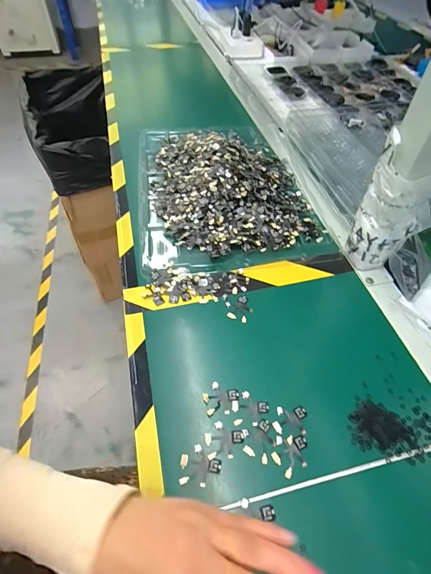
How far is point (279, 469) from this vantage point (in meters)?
0.289

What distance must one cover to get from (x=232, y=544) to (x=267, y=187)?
0.460 m

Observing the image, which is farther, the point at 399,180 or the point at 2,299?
the point at 2,299

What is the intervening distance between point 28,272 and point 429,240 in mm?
1508

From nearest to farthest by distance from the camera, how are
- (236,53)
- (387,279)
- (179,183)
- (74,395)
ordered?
(387,279) → (179,183) → (236,53) → (74,395)

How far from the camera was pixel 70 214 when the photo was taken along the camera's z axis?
1006mm

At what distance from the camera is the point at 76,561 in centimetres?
21.3

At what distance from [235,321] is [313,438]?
146 millimetres

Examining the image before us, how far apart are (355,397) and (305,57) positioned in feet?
3.090

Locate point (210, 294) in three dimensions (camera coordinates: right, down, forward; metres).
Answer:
(-0.006, 0.009, 0.410)

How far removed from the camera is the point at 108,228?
1103 millimetres

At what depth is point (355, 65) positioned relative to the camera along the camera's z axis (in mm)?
893

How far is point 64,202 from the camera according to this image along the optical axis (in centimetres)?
97.7

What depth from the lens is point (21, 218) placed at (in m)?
1.686

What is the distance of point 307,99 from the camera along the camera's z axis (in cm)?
75.3

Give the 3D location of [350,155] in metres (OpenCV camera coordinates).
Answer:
(0.231, -0.226, 0.568)

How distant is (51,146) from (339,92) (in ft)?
2.413

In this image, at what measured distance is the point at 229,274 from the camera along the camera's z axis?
0.430m

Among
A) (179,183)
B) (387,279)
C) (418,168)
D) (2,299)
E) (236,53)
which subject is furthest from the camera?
(2,299)

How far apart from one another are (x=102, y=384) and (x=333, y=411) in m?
0.982

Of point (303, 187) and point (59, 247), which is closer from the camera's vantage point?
point (303, 187)

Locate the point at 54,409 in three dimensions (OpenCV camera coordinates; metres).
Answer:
(-0.531, 0.404, 1.088)
